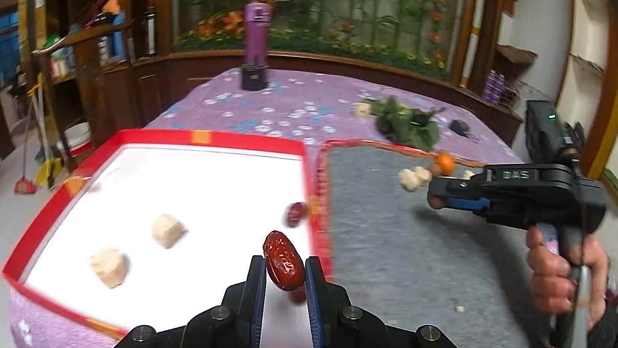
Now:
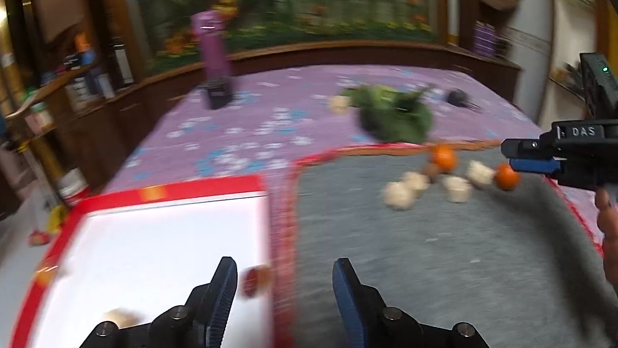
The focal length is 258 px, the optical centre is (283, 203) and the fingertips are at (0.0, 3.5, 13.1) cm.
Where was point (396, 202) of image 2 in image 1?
[407, 182]
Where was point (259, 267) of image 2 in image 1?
[302, 203]
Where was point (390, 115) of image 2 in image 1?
[404, 125]
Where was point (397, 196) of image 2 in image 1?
[409, 178]
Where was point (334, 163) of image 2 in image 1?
[357, 149]
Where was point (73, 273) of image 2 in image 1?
[101, 190]
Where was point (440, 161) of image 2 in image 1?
[443, 164]
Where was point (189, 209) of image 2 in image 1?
[231, 156]
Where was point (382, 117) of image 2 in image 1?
[398, 124]
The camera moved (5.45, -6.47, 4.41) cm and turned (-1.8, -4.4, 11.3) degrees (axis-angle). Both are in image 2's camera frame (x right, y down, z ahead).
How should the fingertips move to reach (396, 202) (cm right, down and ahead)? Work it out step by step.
In image 1: (407, 182)
Lens distortion: too large to triangulate
Depth ≈ 23.6 cm
Right of the camera ≈ 11.1 cm
Down from the camera ≈ -0.2 cm
Offset = (right, down, depth) - fingertips = (11.1, -0.2, 23.6) - (0.0, 3.5, 13.1) = (11.1, -3.7, 10.5) cm
Between the fingers? no
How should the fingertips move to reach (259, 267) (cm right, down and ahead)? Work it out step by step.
In image 1: (302, 203)
Lens distortion: small
Without the rotation = (302, 203) rotated by (1.8, 4.4, -11.3) degrees = (321, 189)
Shift in y = 189 - 267 = -78 px
Pixels from centre = 189 - 203 = -14 px
Depth = (focal length * move down - pixels from centre * move ahead) / shift = (258 * (-6.47) - (-14) * 4.41) / (-78) = (-1669.26 - (-61.74)) / (-78) = -1607.52 / (-78) = 20.6 cm
Right of the camera = (x - centre x) * depth / focal length = (259 - 283) * 20.6 / 258 = -1.9 cm
Down from the camera = (y - centre y) * depth / focal length = (267 - 203) * 20.6 / 258 = 5.1 cm
Offset = (right, down, depth) - fingertips = (-1.9, 5.1, 20.6) - (0.0, 3.5, 13.1) = (-1.9, 1.6, 7.5) cm
Between the fingers? no
